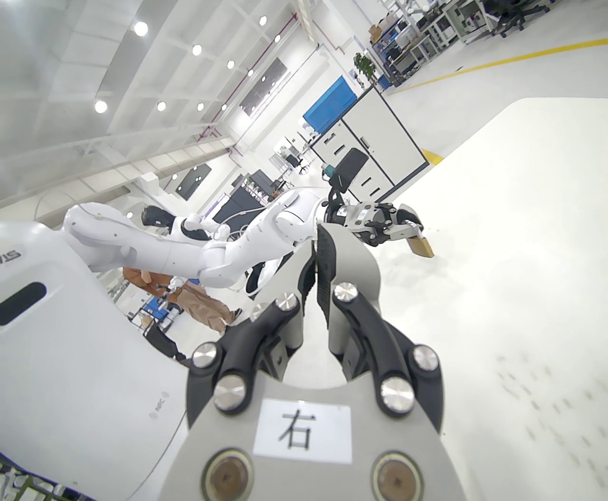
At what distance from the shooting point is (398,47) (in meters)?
4.402

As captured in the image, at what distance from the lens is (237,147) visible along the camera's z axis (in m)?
5.998

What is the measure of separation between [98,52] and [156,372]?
13.665ft

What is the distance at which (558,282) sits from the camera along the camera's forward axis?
230 mm

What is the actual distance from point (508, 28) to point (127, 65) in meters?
5.153

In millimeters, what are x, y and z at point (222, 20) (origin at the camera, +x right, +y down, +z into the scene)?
(-1591, -3919, 3820)

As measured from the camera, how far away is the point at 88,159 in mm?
3543

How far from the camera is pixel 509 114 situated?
48.3 centimetres

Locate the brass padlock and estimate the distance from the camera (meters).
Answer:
[422, 245], 0.376 meters

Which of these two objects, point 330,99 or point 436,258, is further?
point 330,99

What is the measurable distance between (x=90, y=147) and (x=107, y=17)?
2004mm

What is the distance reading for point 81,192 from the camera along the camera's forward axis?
330.7cm

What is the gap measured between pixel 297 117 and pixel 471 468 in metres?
6.473

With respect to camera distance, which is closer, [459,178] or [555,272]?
[555,272]

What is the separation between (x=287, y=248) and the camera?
1.711 ft

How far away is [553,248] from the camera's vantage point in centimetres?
25.5

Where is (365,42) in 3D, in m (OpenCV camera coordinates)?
(1.147, -4.087, 4.586)

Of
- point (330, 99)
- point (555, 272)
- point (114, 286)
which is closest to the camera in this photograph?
point (555, 272)
